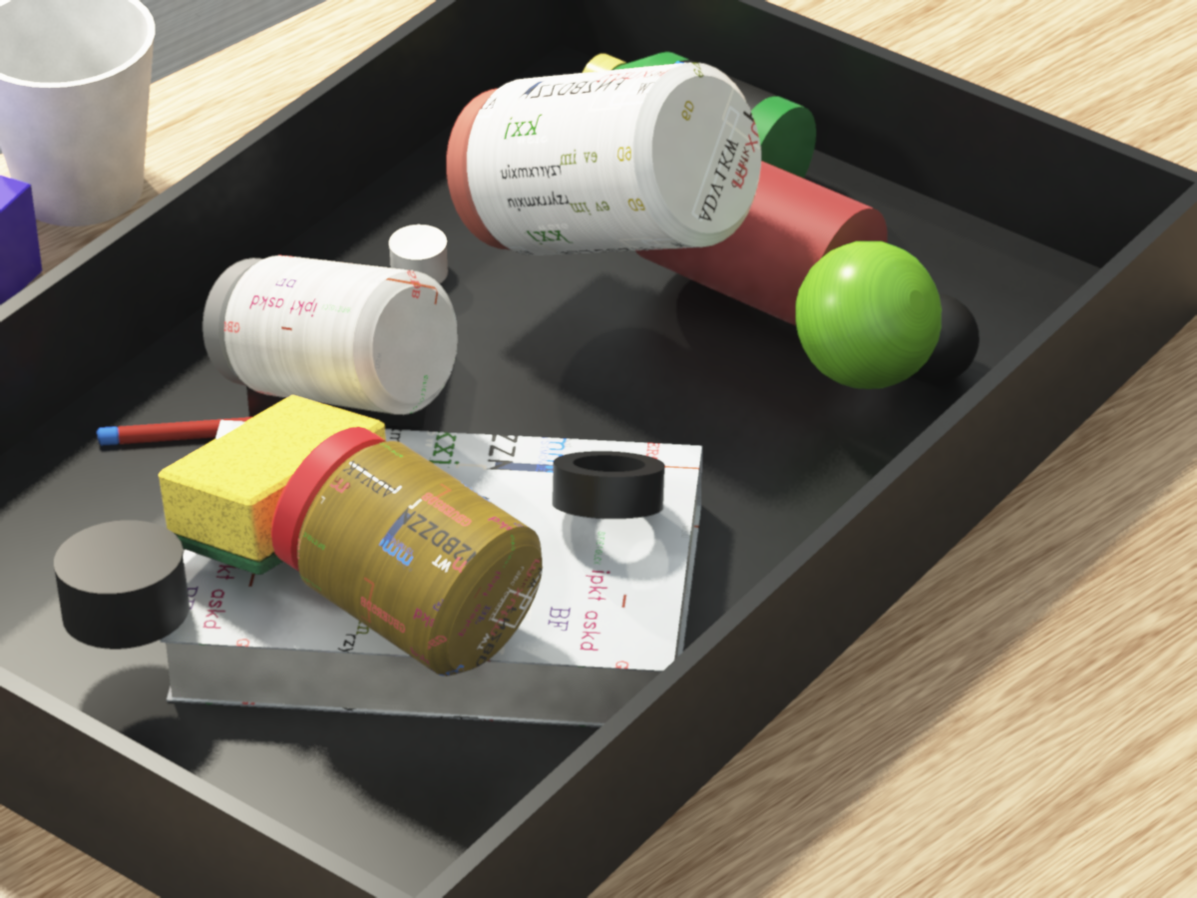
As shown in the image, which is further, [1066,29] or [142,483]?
[1066,29]

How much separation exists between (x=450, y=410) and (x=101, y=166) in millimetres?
237

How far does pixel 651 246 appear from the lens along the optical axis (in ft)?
5.95

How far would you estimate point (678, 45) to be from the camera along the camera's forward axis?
6.694ft

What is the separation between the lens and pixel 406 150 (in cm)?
201.6

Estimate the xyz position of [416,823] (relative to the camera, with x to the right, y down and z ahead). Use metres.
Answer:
(-0.076, 0.157, 1.647)

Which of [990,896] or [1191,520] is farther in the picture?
[1191,520]

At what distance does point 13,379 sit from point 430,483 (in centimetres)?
27.3

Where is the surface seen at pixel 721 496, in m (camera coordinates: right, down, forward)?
(0.057, 0.022, 1.807)

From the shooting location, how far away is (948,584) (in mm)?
1763

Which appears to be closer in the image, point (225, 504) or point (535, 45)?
point (225, 504)

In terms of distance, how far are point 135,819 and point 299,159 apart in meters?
0.45

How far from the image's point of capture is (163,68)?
93.93 inches

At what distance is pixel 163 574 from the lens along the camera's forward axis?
1668mm

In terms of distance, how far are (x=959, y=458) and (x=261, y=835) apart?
0.39m

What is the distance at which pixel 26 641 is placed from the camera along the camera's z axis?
5.702 feet

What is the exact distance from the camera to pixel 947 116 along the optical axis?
1.95 meters
